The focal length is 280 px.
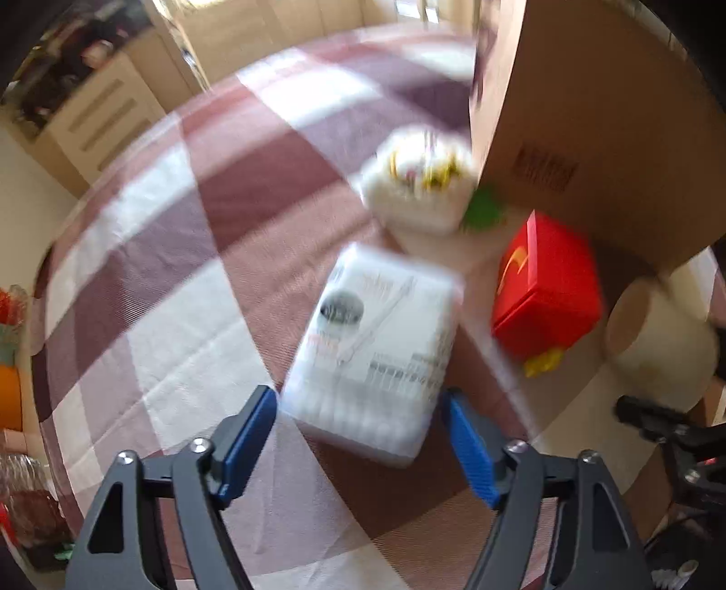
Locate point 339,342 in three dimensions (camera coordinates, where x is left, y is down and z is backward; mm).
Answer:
(7, 11, -102)

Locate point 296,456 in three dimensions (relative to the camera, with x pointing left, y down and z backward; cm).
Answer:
(3.3, 7.8, -13.5)

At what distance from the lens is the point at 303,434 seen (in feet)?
0.45

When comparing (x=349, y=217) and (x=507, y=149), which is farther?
(x=349, y=217)

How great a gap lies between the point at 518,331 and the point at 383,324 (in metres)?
0.07

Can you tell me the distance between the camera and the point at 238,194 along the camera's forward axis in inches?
7.54

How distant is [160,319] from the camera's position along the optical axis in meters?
0.17

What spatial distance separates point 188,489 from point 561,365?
184 millimetres

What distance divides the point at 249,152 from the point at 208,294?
0.14 meters

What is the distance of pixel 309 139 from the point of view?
0.20 meters

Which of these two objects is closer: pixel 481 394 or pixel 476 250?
pixel 481 394

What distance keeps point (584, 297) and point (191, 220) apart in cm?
26.4

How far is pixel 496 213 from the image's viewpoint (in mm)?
156

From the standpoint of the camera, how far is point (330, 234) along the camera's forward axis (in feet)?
0.56

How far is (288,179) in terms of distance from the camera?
0.19m

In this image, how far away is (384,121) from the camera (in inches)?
7.82

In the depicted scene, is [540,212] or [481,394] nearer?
[481,394]

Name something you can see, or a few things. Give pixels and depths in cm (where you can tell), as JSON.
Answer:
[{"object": "checked tablecloth", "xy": [191, 327], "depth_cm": 16.3}, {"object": "white cotton-swab pack", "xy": [377, 350], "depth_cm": 9.9}, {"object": "white plush toy", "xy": [422, 191], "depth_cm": 14.0}, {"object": "red carton", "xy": [549, 286], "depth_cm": 9.3}, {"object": "cardboard box", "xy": [590, 114]}]
